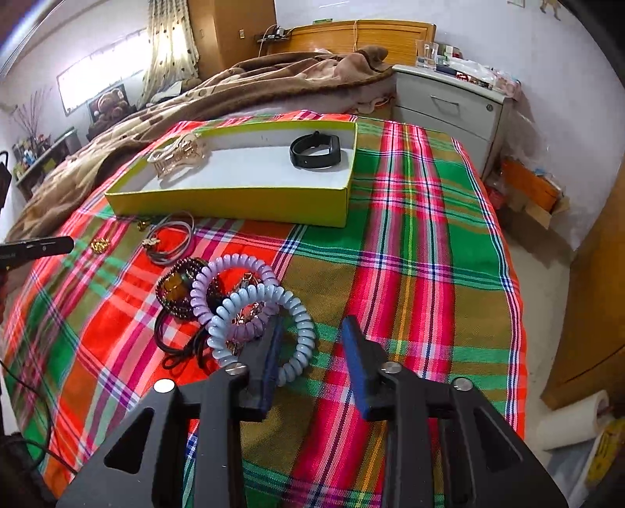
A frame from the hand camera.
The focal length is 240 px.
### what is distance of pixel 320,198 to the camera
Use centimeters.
15.7 centimeters

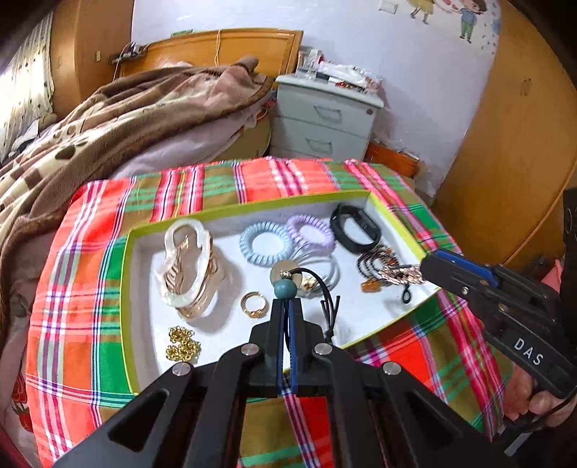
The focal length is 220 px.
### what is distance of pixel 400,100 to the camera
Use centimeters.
89.6 centimeters

